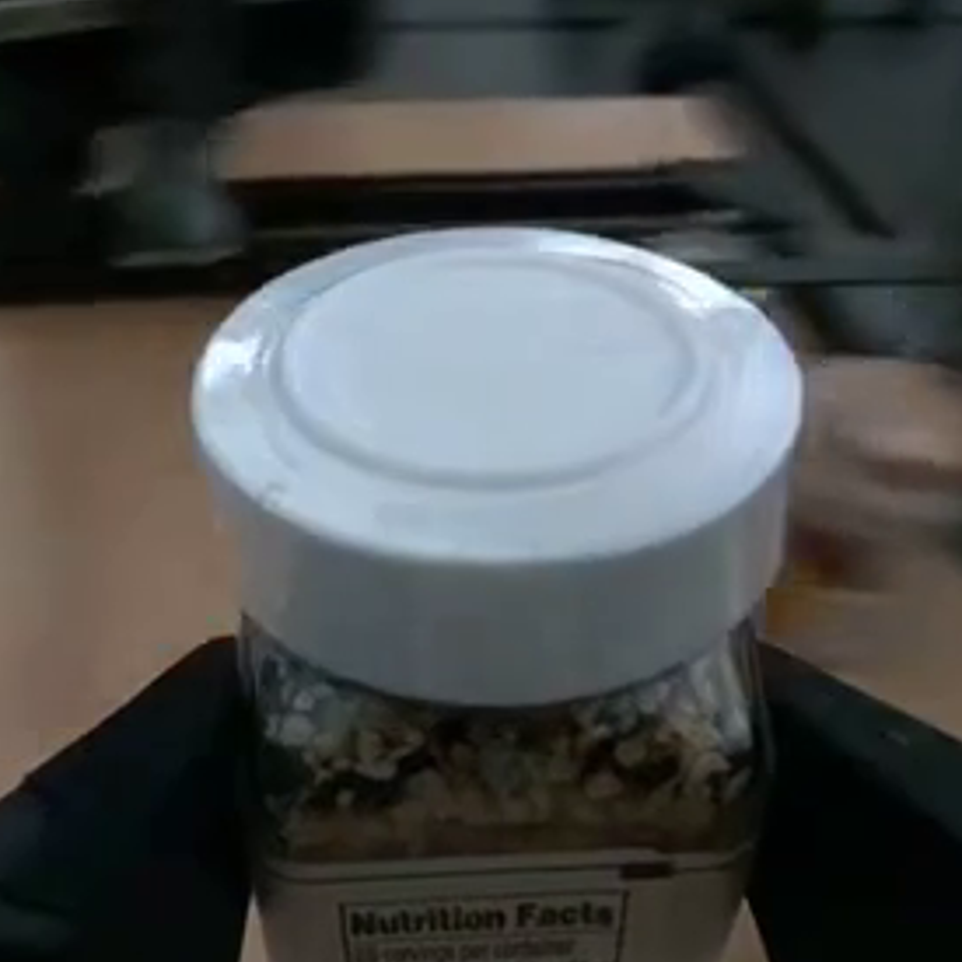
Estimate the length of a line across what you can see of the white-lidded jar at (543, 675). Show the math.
True span ≈ 3.7 cm
Endpoints: (246, 675), (753, 675)
Apparent span = 753 - 246 = 507 px
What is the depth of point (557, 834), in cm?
8.0
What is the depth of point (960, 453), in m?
0.21
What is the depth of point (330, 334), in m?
0.08
